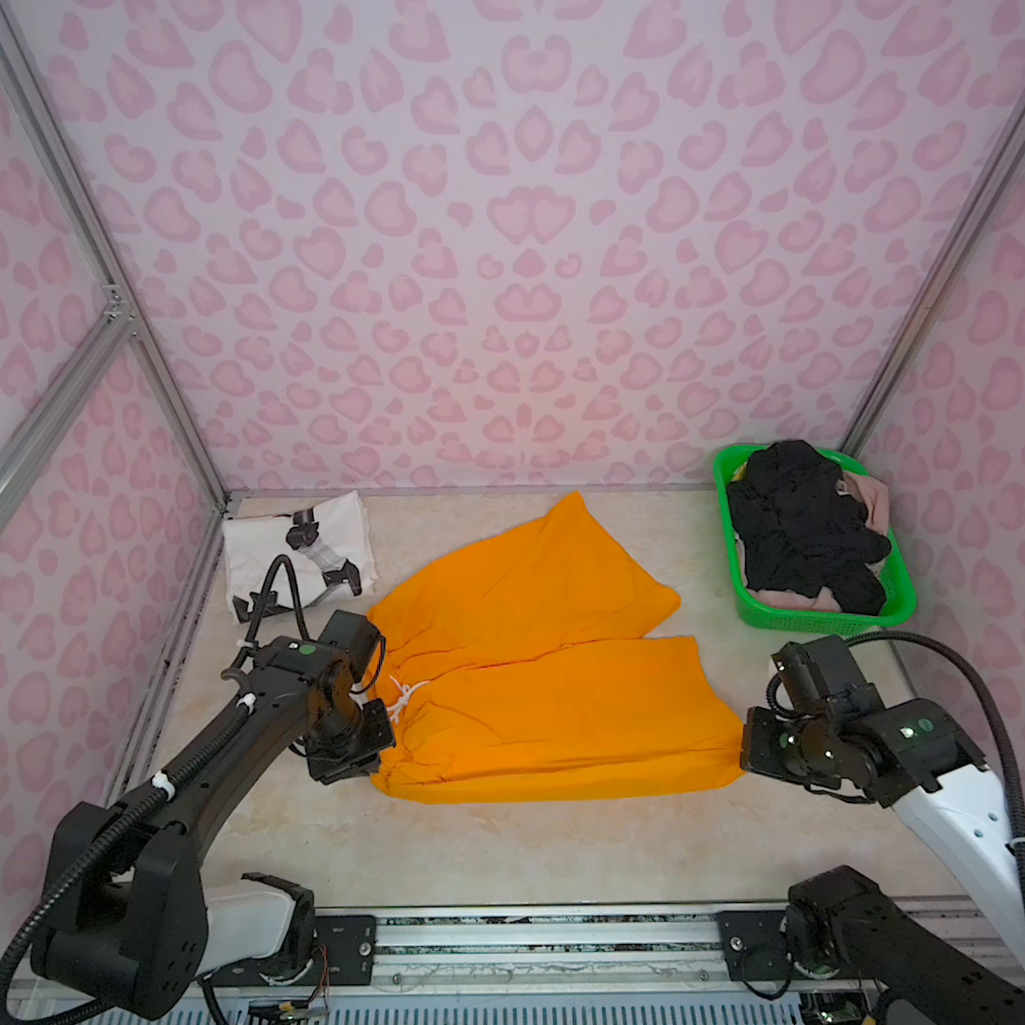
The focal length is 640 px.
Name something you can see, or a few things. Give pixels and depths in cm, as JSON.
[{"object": "black garment in basket", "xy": [801, 535], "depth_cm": 102.0}, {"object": "pink beige garment", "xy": [875, 495], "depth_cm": 105.5}]
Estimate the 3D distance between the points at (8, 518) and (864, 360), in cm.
123.0
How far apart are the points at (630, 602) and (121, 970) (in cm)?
81.4
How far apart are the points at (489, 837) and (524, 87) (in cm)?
94.5
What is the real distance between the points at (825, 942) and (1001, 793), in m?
0.287
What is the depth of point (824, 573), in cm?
100.1
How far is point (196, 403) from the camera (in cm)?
111.2
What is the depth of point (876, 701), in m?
0.570
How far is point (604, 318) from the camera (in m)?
1.001
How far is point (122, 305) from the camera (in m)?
0.927
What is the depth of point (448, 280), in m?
0.954
